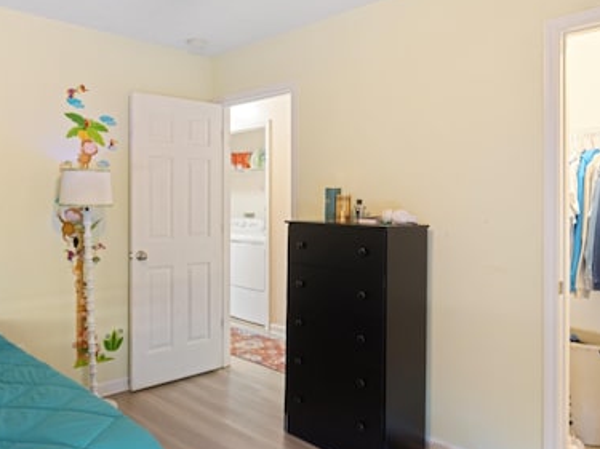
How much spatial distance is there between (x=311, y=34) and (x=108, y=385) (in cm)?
277

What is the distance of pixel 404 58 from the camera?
8.98 feet

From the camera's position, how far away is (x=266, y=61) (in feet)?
11.4

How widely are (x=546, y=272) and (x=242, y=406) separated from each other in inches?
78.4

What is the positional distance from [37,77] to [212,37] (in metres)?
1.22

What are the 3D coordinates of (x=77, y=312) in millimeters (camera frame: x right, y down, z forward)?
(-1494, 587, 3158)

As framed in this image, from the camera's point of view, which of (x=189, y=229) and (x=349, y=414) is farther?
(x=189, y=229)

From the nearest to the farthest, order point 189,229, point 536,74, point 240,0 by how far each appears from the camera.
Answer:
point 536,74 → point 240,0 → point 189,229

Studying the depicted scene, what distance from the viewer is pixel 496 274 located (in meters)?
2.48

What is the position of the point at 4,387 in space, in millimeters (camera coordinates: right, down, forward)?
(-1080, 593, 1709)

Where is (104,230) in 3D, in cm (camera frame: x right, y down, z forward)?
(-136, 4, 326)

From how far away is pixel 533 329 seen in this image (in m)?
2.38

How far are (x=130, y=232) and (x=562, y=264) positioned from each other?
2599mm

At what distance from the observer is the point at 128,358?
343 cm

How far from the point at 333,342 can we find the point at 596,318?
1726 mm

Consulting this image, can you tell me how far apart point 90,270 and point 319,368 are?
1.51 meters

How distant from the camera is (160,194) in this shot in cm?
348

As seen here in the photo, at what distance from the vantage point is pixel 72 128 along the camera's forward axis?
3.06 metres

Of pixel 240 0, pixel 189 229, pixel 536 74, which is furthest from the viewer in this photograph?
pixel 189 229

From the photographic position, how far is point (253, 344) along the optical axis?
15.1 feet

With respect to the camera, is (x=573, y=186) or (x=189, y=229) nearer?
(x=573, y=186)

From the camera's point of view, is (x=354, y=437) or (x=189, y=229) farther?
(x=189, y=229)

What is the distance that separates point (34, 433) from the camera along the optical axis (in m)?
1.38
